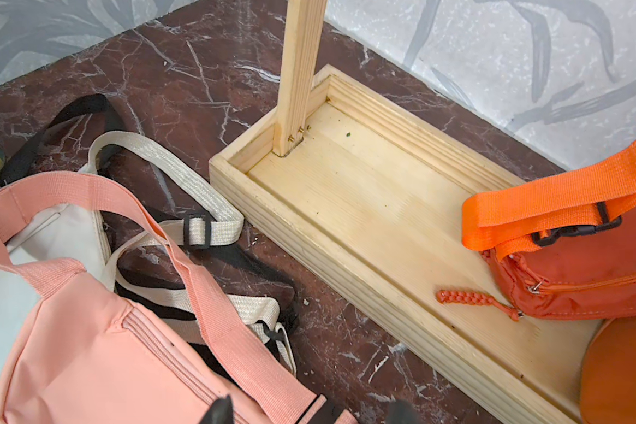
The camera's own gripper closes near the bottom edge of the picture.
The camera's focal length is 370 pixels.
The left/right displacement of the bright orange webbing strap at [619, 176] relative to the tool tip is twenty-three centimetres to the right.
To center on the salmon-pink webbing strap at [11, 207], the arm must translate left.
